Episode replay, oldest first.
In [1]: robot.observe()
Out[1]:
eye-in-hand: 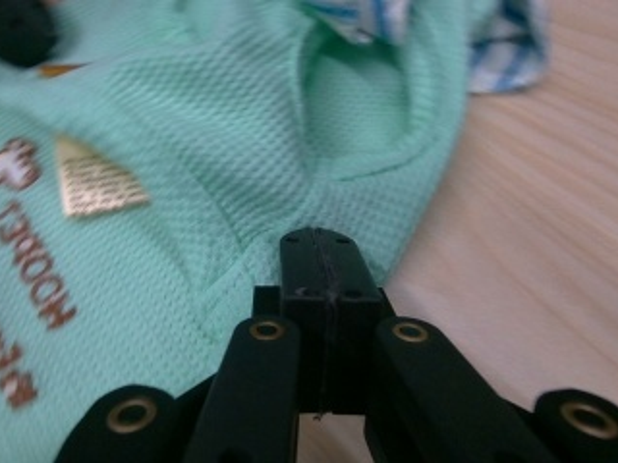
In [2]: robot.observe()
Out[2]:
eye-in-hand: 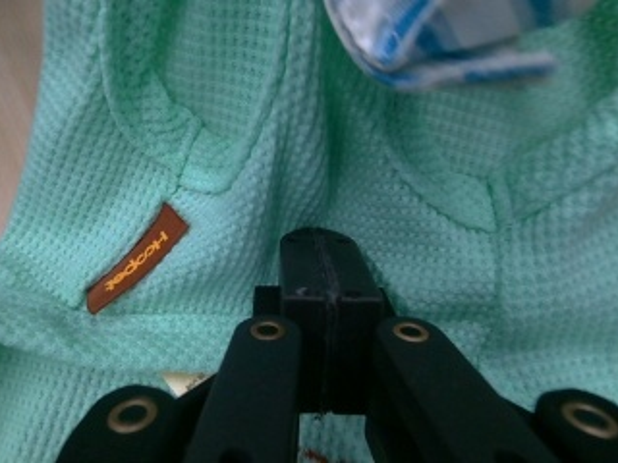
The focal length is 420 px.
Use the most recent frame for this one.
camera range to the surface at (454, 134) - 4.1 inches
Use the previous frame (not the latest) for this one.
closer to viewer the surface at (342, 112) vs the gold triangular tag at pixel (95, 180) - The gold triangular tag at pixel (95, 180)
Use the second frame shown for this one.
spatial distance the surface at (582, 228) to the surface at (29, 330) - 5.5 inches
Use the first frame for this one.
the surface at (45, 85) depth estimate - 4.8 inches
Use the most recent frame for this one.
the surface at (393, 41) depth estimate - 3.3 inches
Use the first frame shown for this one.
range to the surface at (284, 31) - 4.9 inches
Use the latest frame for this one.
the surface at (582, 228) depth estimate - 4.7 inches
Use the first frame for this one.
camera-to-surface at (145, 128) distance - 3.9 inches
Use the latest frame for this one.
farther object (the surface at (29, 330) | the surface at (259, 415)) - The surface at (29, 330)
